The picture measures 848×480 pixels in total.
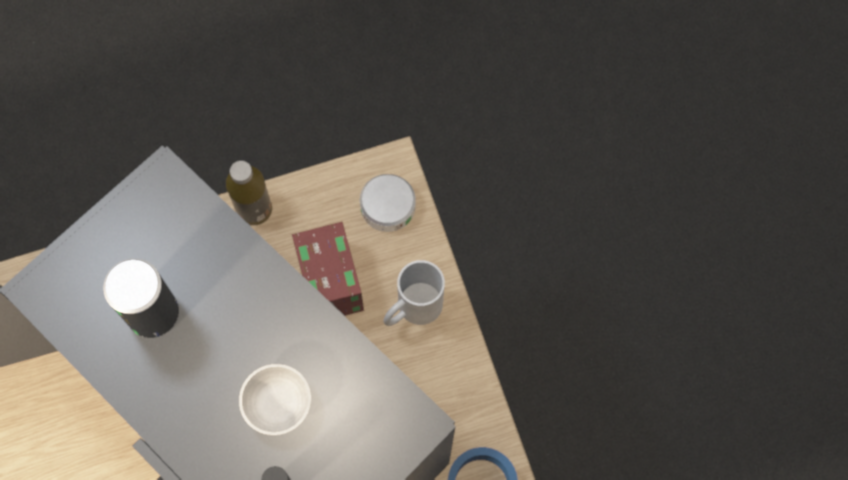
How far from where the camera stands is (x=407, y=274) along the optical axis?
1774 millimetres

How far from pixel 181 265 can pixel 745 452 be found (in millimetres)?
1526

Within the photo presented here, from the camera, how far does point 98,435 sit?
69.48 inches

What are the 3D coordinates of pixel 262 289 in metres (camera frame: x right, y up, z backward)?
(-0.202, -0.062, -1.529)

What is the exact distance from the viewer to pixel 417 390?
1.489 m

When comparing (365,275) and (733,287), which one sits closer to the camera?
(365,275)

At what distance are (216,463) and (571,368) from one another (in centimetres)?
134.3

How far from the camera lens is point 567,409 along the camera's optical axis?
2.645 metres

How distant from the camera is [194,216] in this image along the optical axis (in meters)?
1.560

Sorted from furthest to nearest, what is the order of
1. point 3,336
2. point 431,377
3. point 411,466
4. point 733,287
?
point 733,287 > point 431,377 > point 3,336 > point 411,466

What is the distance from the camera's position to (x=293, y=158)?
283.3 cm

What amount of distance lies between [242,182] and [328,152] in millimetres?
1108

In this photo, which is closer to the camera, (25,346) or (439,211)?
(25,346)

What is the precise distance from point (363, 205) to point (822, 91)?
59.32 inches

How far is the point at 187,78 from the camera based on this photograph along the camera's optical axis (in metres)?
2.898

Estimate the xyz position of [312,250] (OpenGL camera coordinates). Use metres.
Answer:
(-0.160, -0.015, -1.758)

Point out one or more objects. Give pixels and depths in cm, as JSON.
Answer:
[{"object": "bottle", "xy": [249, 193], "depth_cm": 176.2}, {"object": "mug", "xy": [418, 289], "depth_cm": 183.5}]

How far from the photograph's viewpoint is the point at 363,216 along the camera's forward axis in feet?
6.107
